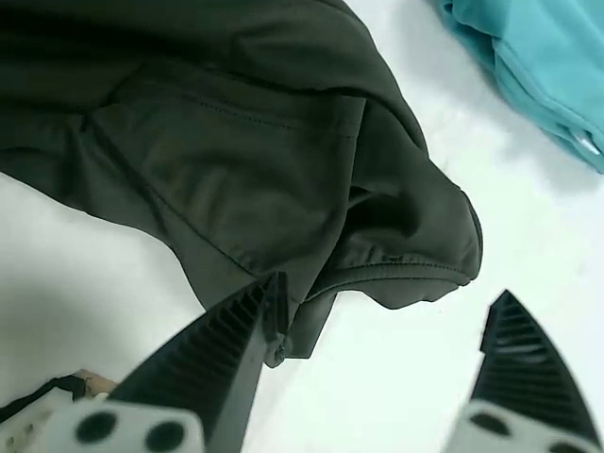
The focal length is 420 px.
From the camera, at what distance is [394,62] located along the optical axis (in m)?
0.231

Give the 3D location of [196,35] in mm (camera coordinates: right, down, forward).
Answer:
(-53, -89, 198)

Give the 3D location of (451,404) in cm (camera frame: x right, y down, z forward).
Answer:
(9.0, 11.4, 27.5)

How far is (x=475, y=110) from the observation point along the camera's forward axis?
0.802 ft

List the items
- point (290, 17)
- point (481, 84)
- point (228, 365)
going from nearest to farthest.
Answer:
point (228, 365) < point (290, 17) < point (481, 84)

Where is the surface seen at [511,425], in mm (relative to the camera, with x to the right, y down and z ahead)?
(35, 34, 74)

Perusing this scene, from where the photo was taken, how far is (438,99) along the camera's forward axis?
239mm

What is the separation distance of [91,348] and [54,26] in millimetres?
159

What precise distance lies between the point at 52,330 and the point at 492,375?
0.711 ft

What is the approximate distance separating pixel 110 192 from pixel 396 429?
21.9 centimetres

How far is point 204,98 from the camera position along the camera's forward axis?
0.673 feet

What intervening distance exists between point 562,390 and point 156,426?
0.076 meters

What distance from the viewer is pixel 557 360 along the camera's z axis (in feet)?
0.296

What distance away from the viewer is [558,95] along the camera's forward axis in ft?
0.721

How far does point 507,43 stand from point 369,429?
0.229 m

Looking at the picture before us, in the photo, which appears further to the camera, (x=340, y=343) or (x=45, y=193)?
(x=340, y=343)

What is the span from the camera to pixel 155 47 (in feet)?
0.662

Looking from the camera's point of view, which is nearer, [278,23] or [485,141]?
[278,23]

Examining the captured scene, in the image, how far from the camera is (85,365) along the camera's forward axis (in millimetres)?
226

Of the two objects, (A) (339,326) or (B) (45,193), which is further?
(A) (339,326)

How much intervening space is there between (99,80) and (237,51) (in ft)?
0.218

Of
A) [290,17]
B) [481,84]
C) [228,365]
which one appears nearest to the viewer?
[228,365]

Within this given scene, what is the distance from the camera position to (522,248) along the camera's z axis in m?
0.266
